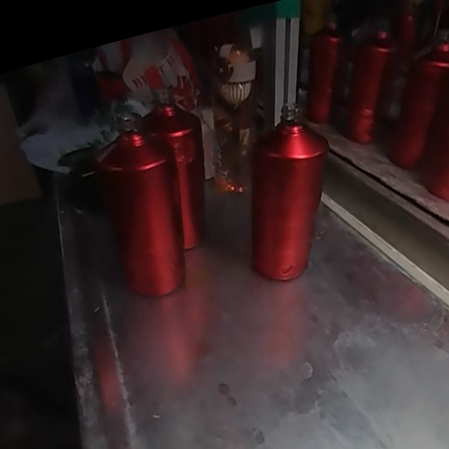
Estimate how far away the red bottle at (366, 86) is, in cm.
80.8
